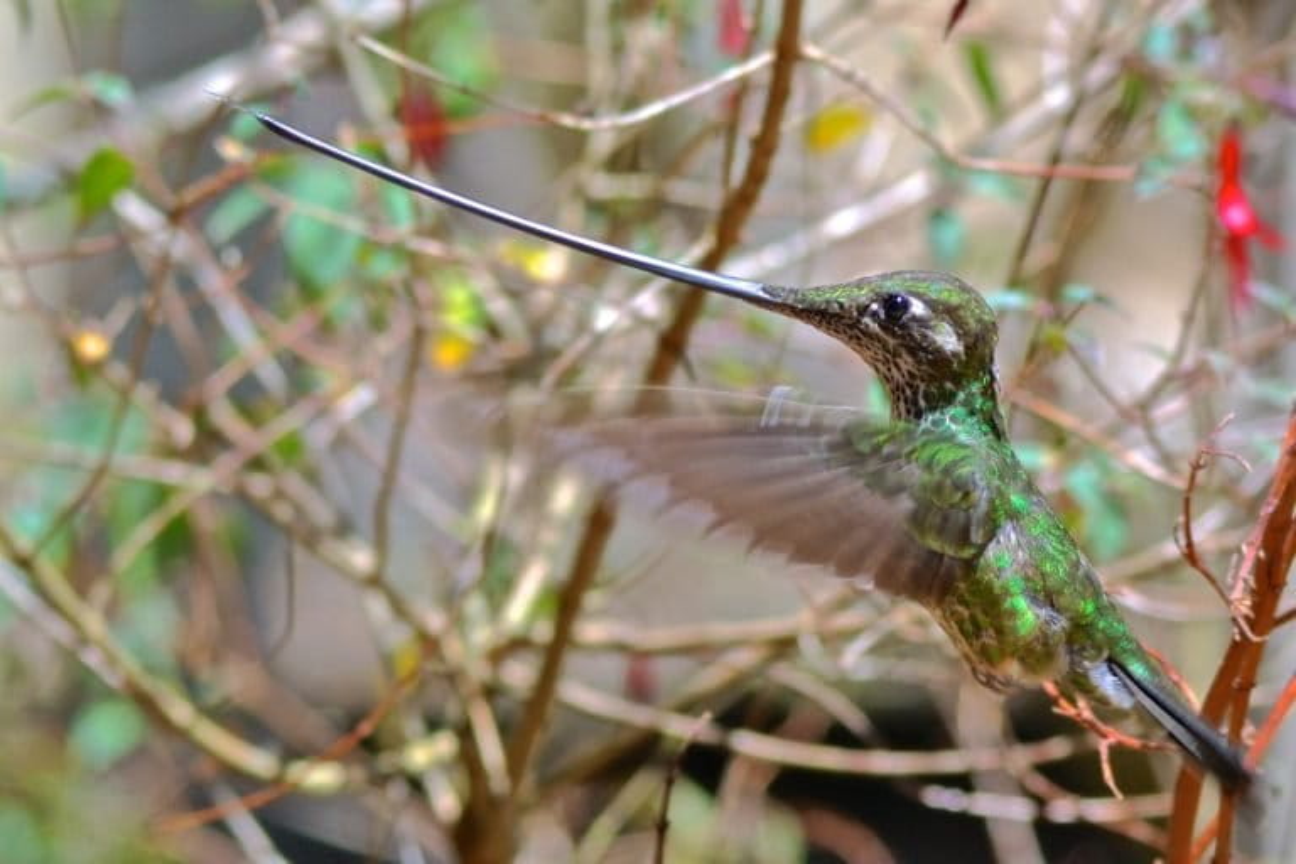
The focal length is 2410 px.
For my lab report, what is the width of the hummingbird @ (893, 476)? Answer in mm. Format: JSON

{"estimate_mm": 47}

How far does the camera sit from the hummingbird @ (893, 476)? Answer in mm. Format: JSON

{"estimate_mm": 371}

